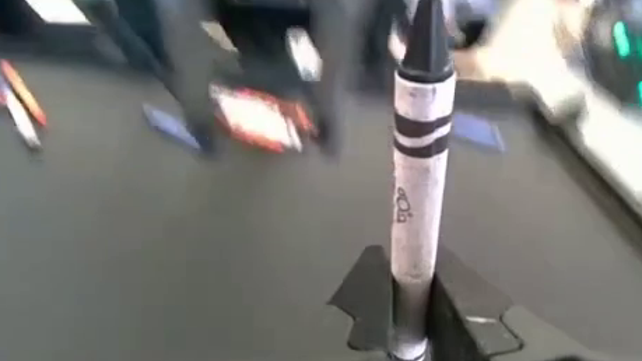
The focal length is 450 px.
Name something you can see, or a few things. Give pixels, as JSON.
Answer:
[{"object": "grey crayon", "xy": [416, 186]}]

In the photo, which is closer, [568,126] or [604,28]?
[568,126]

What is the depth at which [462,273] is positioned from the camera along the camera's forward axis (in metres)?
0.094

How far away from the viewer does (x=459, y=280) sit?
9.0cm

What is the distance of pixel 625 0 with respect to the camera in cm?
301.1

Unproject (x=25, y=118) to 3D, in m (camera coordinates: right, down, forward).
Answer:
(-0.263, -0.055, 0.431)

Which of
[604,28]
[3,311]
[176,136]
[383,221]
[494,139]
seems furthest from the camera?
[604,28]

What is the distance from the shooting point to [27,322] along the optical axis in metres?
0.275

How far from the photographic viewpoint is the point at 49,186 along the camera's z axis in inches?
14.58

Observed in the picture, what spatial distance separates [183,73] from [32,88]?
41.4 centimetres

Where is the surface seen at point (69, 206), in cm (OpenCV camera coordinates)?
(-18.7, 2.0, 35.6)

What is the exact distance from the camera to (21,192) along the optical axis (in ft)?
1.187

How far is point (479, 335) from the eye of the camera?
7.2 centimetres

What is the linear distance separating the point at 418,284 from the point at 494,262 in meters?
0.301

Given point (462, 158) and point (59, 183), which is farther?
point (462, 158)

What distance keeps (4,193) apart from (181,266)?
0.151 meters

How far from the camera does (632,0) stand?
9.768ft

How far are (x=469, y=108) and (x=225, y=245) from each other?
0.401 metres
